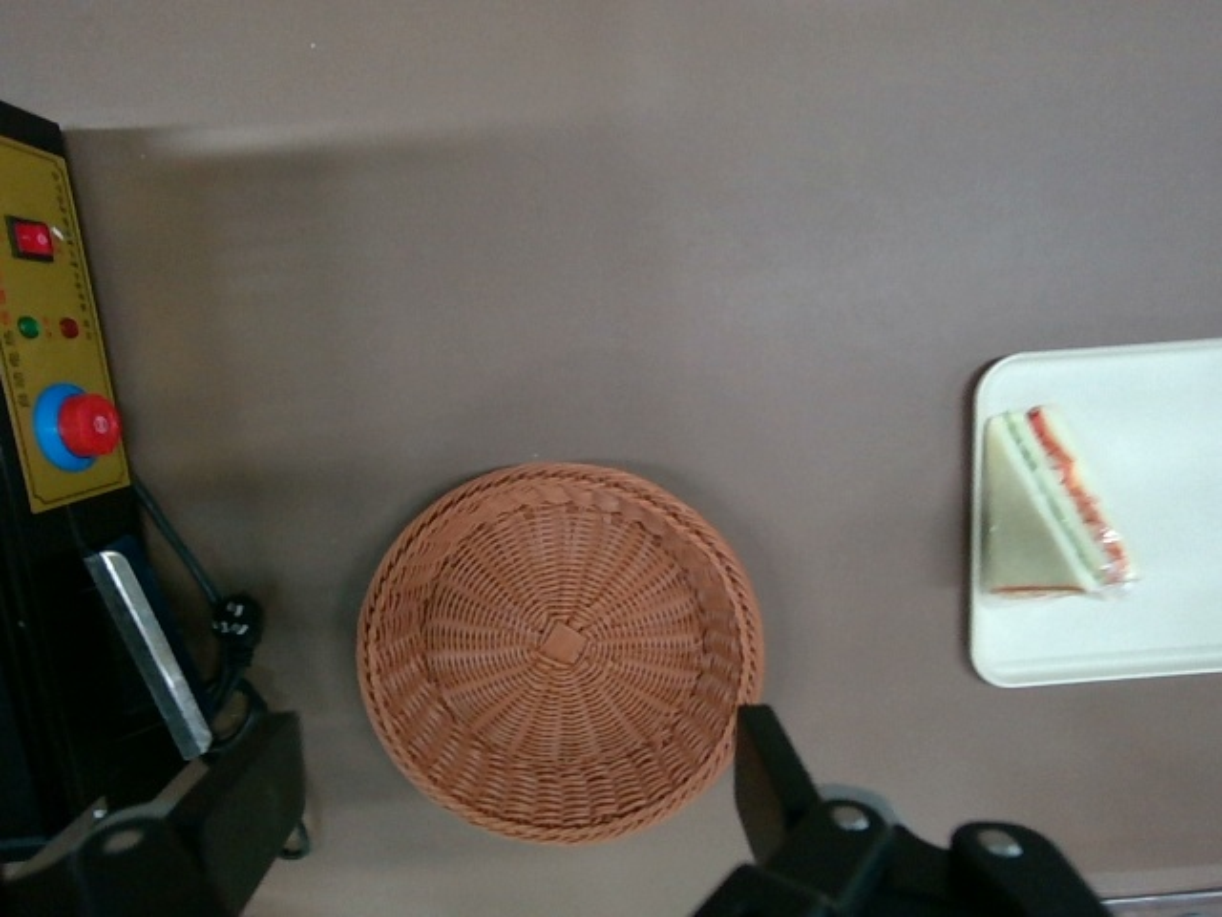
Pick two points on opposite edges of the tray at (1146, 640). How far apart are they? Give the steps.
Physical span ≈ 26.7 cm
Edges: (1095, 348), (1095, 681)
Apparent span = 681 - 348 = 333 px
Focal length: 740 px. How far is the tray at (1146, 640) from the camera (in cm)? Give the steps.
Distance = focal length · physical span / apparent span = 740 · 26.7 / 333 = 59.3 cm
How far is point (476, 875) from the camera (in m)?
0.623
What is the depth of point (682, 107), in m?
0.518
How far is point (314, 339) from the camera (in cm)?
54.2
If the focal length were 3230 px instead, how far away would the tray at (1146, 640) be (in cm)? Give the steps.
Distance = focal length · physical span / apparent span = 3230 · 26.7 / 333 = 259.0 cm
